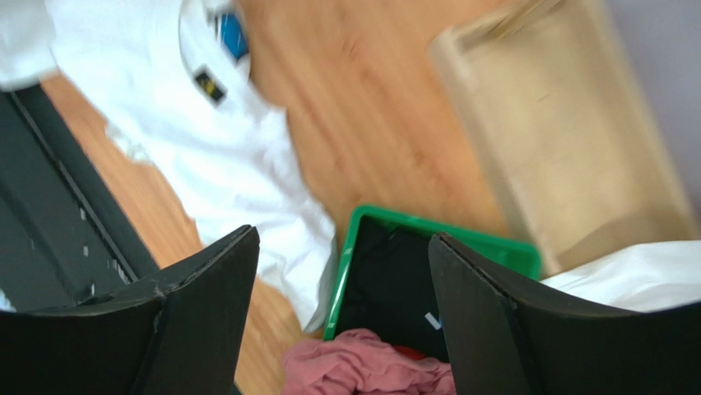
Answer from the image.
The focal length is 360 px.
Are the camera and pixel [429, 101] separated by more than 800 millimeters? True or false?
False
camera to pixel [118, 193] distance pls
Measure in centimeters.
43.4 centimeters
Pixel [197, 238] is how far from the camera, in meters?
0.447 meters
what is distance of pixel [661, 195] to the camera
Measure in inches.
20.4 inches
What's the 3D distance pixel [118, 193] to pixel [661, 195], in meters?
0.751 meters
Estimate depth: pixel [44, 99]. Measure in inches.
16.9 inches
